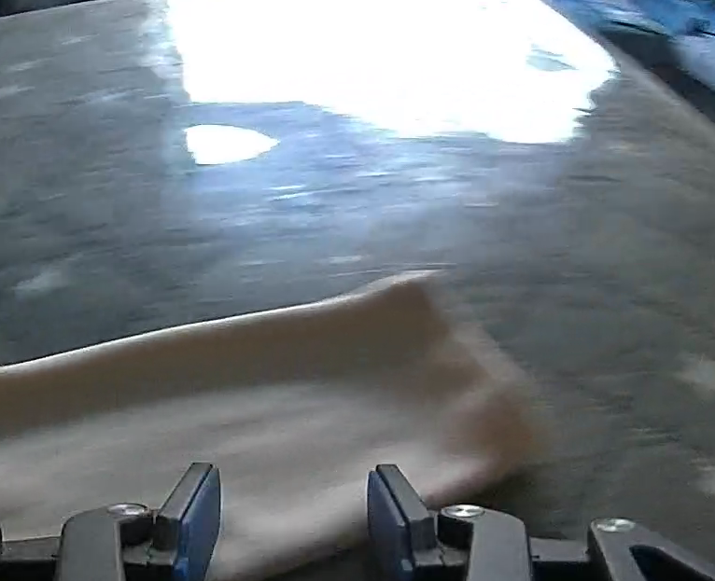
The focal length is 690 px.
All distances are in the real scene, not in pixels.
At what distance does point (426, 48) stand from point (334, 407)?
1.018 feet

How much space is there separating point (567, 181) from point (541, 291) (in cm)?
8.4

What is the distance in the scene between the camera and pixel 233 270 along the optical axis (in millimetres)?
253

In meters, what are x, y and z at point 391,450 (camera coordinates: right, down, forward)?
(0.009, 0.043, 0.184)

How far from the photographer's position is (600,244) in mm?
273

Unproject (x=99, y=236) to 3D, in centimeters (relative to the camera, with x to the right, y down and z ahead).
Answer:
(-10.4, -2.2, 26.8)

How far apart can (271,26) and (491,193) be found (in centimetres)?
24.6

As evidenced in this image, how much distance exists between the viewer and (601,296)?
24.9cm

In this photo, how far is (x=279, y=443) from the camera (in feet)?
0.605

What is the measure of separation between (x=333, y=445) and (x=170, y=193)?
0.508 feet

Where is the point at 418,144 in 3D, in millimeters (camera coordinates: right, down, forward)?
(30, -70, 330)

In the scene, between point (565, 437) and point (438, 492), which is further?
point (565, 437)

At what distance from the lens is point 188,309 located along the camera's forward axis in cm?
23.6

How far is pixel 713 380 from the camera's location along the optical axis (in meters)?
0.218

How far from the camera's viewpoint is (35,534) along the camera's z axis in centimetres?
14.5

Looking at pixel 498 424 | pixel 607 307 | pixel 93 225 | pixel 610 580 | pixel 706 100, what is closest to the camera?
pixel 610 580

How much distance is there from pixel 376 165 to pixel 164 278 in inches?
4.54

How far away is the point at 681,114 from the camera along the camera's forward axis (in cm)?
37.8

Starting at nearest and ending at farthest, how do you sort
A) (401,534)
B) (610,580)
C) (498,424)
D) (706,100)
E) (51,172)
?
(610,580)
(401,534)
(498,424)
(51,172)
(706,100)

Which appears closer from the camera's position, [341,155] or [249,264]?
[249,264]

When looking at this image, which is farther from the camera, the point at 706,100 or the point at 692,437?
the point at 706,100

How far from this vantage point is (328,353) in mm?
205

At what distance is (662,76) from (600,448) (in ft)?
5.432
